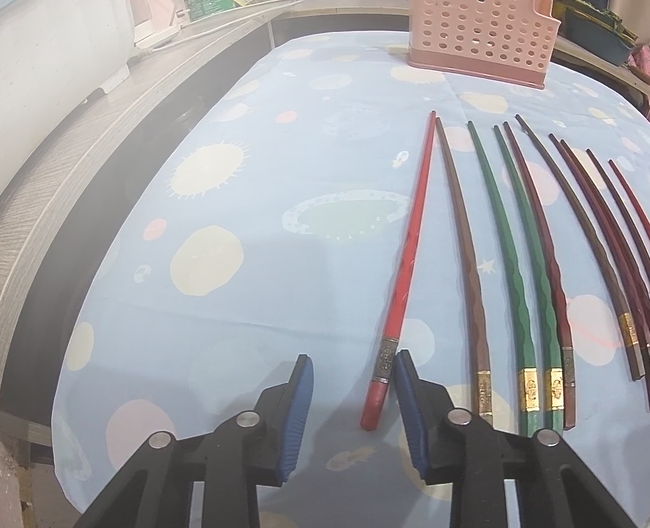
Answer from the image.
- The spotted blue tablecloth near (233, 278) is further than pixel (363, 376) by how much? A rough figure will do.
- 4 cm
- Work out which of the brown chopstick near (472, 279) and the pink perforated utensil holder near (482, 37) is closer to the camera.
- the brown chopstick
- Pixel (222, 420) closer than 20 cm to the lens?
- yep
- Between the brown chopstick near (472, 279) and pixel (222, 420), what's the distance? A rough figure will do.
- 14 cm
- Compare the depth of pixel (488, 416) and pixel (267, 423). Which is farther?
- pixel (488, 416)
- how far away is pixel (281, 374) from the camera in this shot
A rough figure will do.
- 13 cm
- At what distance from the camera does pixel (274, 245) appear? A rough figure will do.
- 17 cm
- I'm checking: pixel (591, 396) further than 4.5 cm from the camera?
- yep
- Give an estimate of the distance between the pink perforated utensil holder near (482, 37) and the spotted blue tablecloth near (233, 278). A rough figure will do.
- 36 cm
